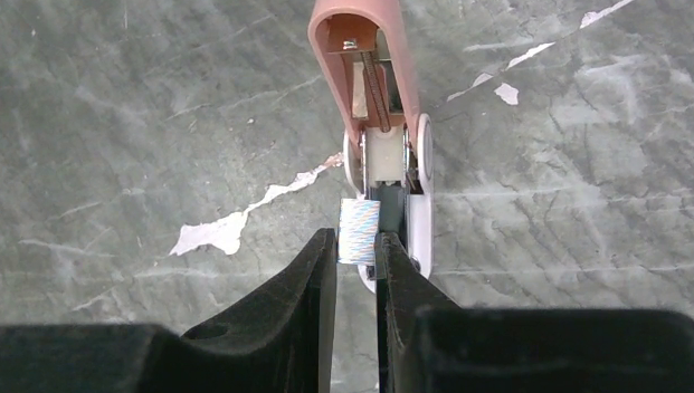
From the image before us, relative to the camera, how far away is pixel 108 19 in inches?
8.69

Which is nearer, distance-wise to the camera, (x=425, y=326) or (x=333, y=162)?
(x=425, y=326)

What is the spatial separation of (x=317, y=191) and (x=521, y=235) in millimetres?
79

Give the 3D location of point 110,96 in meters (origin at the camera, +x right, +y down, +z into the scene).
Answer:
(-0.105, -0.045, 0.221)

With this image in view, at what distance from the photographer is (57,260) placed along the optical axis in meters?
0.231

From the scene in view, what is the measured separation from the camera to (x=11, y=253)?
9.39 inches

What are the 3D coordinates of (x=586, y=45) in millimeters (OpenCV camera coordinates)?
(84, -53, 162)

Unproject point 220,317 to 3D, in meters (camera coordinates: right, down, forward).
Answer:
(-0.021, 0.020, 0.084)

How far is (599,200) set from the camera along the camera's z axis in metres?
0.162

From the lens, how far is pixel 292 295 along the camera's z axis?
93 mm

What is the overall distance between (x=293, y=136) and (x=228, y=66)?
0.137 feet

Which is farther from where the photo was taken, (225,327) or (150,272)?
(150,272)

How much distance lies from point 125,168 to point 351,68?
13.1cm

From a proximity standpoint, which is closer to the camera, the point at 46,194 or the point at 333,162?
the point at 333,162

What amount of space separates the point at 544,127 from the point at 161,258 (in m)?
0.165

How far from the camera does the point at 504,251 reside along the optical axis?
0.172m

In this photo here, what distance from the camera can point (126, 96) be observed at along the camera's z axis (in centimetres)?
21.8

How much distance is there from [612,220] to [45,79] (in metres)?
0.250

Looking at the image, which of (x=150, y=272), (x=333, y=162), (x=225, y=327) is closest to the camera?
(x=225, y=327)

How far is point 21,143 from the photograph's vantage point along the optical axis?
236 millimetres

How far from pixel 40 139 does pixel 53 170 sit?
0.054 ft

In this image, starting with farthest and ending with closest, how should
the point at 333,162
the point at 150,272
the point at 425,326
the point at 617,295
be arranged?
1. the point at 150,272
2. the point at 333,162
3. the point at 617,295
4. the point at 425,326

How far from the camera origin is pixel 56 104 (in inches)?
9.06
